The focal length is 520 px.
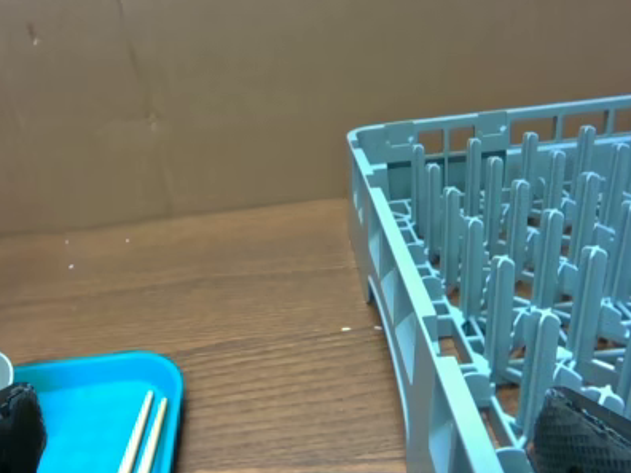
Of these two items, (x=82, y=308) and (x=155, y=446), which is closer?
(x=155, y=446)

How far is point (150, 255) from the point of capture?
1.793ft

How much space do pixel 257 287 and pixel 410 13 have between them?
1.069 ft

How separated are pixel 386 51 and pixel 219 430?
0.418 meters

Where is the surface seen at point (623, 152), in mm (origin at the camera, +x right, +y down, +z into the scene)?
(232, -64, 398)

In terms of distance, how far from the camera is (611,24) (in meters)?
0.562

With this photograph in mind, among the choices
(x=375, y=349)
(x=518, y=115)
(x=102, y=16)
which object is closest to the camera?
(x=375, y=349)

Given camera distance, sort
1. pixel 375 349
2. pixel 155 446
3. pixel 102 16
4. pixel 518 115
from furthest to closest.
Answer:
1. pixel 102 16
2. pixel 518 115
3. pixel 375 349
4. pixel 155 446

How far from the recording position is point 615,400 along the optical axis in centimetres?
26.5

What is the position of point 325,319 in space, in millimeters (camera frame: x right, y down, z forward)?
(8, 67, 422)

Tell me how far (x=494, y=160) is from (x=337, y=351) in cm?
19.7

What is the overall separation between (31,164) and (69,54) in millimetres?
140

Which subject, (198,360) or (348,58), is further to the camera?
(348,58)

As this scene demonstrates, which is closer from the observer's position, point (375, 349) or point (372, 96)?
point (375, 349)

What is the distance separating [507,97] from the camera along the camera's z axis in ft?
1.935

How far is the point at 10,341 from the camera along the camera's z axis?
0.433 m

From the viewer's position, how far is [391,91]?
0.576m

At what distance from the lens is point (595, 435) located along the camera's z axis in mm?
80

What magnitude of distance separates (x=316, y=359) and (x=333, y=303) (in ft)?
0.229

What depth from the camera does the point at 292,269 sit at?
0.496 metres

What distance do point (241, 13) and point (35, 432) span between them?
0.510 metres

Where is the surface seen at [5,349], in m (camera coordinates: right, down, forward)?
(-0.262, 0.096, 0.423)

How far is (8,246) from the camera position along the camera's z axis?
1.993 ft
